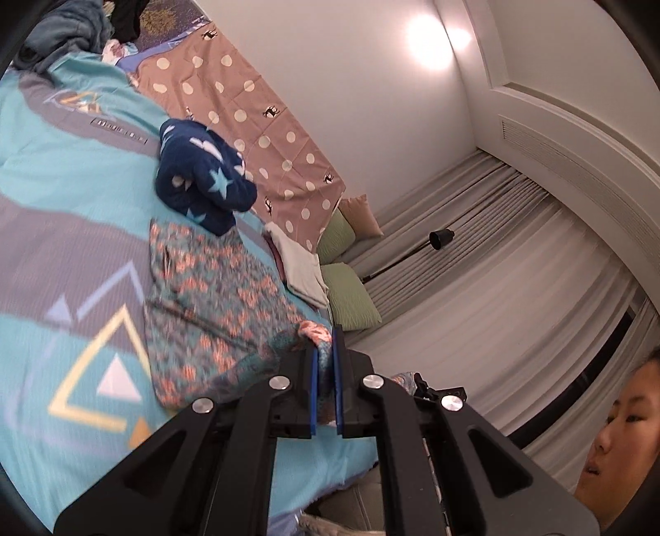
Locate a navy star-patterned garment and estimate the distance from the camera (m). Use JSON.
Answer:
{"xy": [201, 176], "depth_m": 0.365}

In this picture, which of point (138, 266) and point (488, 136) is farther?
point (488, 136)

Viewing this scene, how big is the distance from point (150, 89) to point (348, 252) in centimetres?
178.0

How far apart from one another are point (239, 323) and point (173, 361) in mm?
169

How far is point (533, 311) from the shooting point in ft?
3.741

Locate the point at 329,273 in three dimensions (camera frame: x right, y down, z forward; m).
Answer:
(0.027, 0.038, 1.722)

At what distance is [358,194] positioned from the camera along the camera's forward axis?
1.912m

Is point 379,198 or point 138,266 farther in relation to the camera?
point 379,198

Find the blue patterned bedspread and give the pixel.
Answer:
(54, 230)

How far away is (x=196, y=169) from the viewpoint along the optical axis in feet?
1.171

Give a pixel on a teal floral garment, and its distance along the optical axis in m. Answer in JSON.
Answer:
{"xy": [214, 305], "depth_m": 0.358}

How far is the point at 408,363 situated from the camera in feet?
4.606

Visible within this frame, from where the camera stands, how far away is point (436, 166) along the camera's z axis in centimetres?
199.6

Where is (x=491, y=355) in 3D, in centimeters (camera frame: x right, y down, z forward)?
(94.8, 50.0, 117.2)

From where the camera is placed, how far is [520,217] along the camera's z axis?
1.435 m

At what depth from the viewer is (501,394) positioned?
1029 mm

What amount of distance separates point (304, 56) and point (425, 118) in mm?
1059

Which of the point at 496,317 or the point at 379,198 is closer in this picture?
the point at 496,317

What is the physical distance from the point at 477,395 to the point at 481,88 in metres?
2.169

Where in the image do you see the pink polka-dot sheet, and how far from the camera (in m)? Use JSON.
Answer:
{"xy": [255, 111], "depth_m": 1.099}

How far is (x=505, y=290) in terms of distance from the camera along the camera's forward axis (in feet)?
4.279
